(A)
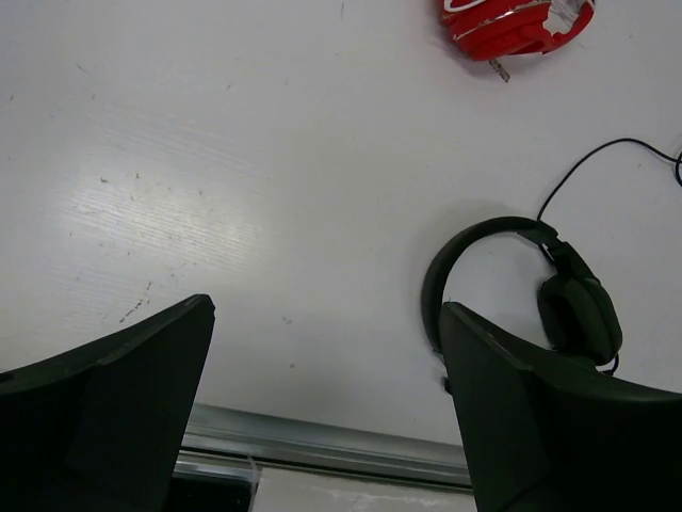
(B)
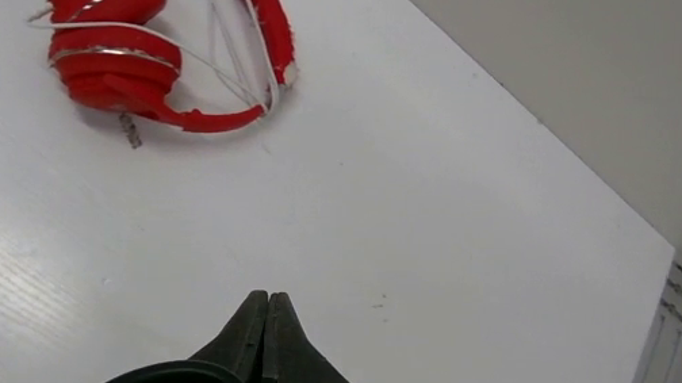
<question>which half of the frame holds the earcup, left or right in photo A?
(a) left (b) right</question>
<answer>b</answer>
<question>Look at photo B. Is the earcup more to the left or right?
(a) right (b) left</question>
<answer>b</answer>
